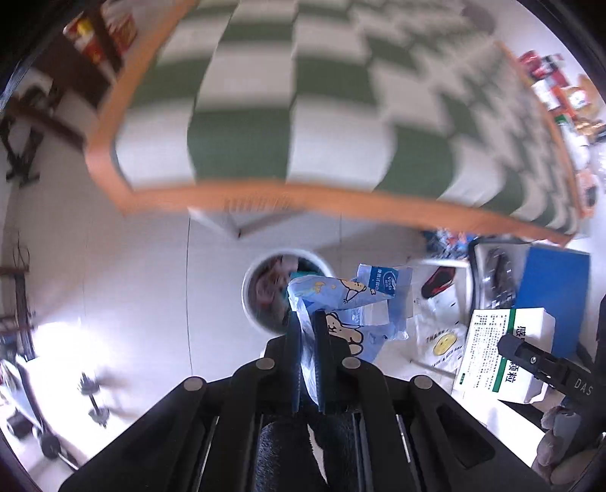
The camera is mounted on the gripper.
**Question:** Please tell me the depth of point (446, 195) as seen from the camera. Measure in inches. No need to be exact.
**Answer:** About 7 inches

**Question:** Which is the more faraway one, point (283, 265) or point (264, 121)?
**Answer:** Point (283, 265)

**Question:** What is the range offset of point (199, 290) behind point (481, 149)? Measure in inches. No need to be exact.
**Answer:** About 25 inches

